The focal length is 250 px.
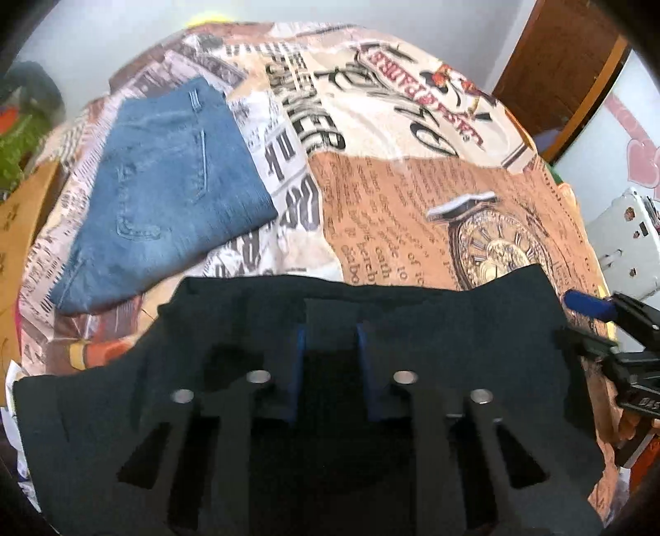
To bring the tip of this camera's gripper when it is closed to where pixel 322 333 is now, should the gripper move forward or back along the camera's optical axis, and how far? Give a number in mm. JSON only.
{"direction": "back", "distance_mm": 19}

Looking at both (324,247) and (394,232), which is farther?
(394,232)

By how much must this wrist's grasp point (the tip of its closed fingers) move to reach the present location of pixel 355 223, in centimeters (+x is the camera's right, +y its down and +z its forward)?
(1.8, -6.5, 5.0)

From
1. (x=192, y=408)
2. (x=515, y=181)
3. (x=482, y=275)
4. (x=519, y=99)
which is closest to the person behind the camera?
(x=192, y=408)

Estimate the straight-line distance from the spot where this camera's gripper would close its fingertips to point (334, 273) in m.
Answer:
0.04

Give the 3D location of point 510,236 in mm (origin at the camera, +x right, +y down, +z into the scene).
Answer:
(175, -28, 203)

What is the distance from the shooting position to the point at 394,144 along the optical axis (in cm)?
22.7

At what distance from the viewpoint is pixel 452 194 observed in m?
0.22

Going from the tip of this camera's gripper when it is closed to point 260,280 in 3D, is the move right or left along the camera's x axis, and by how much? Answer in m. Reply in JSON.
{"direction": "left", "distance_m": 0.038}

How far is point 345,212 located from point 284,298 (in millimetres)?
89

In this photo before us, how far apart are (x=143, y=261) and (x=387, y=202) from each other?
213 millimetres

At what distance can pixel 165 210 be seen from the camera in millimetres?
191

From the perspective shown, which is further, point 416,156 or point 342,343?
point 416,156

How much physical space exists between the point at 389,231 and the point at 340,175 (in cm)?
5.9

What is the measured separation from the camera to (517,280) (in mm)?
152

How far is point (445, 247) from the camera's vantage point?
18.7cm

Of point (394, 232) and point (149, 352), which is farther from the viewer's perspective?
point (394, 232)

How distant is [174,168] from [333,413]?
0.849 ft

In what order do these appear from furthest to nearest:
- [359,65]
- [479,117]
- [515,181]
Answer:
1. [359,65]
2. [479,117]
3. [515,181]

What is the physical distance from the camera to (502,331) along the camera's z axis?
130mm

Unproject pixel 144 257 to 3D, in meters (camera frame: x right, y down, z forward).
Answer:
(-0.158, -0.006, 0.171)

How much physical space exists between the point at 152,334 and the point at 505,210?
12.69 inches

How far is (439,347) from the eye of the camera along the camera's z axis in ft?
0.38

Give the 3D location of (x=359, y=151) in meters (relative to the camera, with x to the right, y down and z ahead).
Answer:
(0.025, -0.103, 0.212)

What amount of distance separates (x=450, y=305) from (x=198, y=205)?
20.1cm

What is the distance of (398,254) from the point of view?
170 millimetres

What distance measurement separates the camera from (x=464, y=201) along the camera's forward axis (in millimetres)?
220
